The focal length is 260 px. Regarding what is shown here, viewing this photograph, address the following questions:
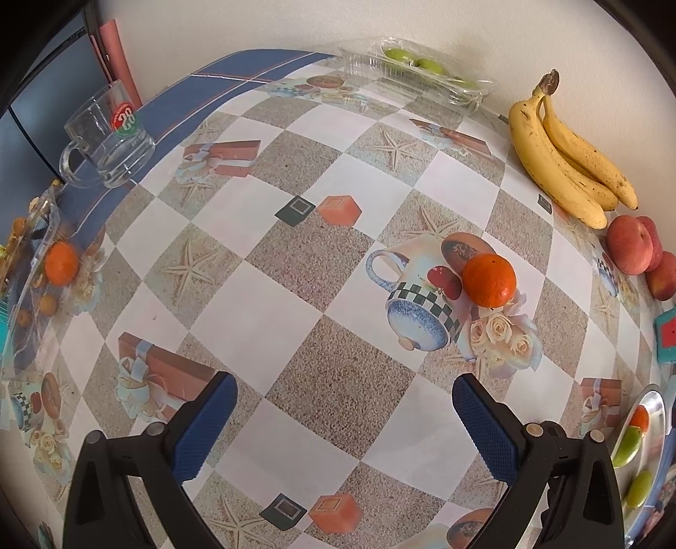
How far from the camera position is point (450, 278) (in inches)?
6.58

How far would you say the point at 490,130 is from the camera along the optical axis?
23.9 cm

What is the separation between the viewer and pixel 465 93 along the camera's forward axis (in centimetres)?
18.2

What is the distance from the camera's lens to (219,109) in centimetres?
22.4

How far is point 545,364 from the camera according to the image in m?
0.147

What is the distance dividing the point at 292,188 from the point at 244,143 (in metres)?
0.086

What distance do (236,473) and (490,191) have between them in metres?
0.292

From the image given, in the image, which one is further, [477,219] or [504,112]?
[504,112]

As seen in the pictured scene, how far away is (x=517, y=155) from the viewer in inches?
8.87

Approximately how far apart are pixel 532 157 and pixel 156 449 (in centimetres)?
34.6

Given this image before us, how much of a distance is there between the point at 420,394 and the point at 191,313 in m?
0.156

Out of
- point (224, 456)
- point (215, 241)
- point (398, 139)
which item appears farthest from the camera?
point (398, 139)

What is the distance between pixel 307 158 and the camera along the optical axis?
19.8 centimetres

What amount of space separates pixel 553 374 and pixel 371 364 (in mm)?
147

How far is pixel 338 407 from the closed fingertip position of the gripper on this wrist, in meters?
0.029

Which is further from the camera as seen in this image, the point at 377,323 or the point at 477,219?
the point at 477,219

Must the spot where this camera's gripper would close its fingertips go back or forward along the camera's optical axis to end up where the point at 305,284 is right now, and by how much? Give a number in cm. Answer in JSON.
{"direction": "forward", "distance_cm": 3.2}

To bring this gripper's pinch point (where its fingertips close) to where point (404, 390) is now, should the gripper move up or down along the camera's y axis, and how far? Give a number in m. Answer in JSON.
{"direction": "down", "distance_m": 0.020}

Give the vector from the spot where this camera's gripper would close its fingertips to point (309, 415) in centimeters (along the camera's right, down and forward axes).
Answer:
(-1.9, 3.3, 0.6)

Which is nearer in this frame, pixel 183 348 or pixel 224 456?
pixel 224 456

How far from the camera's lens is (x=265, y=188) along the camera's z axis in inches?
7.39

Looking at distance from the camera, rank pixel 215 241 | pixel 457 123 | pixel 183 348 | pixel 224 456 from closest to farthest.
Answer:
pixel 224 456, pixel 183 348, pixel 215 241, pixel 457 123

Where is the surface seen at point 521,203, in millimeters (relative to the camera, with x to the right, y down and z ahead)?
(169, -89, 191)

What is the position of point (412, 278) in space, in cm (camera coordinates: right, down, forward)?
(4.6, -1.3, 16.6)

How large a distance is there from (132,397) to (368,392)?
167 mm

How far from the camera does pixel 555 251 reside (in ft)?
0.576

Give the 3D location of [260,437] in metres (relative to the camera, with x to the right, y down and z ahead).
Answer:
(-0.048, 0.082, 0.130)
